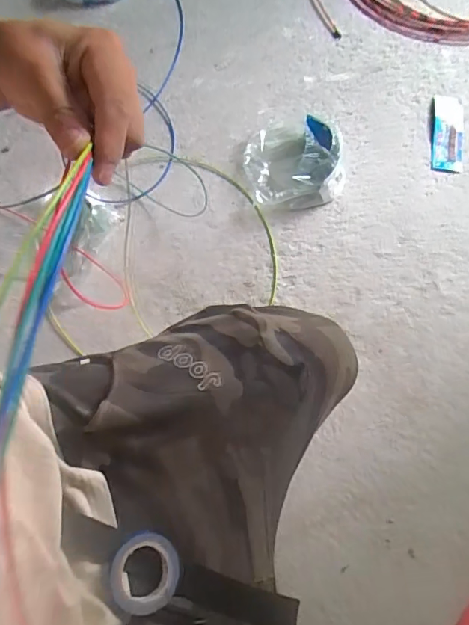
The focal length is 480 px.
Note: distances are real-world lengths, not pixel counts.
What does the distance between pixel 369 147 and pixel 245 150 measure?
0.835ft

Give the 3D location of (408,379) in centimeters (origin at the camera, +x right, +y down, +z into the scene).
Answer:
(29.8, 11.4, 81.1)

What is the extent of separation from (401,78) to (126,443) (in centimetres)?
94.4

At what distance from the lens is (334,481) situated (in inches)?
30.11

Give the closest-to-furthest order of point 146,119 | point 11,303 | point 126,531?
point 126,531 → point 11,303 → point 146,119

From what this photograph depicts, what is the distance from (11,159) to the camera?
1.032 m

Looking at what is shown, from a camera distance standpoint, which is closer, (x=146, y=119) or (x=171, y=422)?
(x=171, y=422)

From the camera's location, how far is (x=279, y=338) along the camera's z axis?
0.534 metres

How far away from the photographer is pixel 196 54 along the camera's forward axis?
1.021 m

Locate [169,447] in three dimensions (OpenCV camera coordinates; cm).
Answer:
(-6.5, 13.6, 50.3)

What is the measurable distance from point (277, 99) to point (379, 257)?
401mm

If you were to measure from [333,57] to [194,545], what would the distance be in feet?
3.273

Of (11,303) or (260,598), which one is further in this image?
(11,303)

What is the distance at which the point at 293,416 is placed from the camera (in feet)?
1.739

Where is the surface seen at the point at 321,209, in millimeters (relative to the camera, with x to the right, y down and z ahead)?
(168, -200, 908)

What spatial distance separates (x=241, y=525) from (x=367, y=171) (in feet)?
2.310

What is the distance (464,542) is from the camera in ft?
2.338

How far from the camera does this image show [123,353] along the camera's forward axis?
53.0 cm

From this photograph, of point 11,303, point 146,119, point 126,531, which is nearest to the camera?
point 126,531

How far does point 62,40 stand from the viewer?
0.308 m

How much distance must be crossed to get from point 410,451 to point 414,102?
712 millimetres

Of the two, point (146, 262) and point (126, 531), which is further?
point (146, 262)

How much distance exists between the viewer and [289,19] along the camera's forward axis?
109.1cm
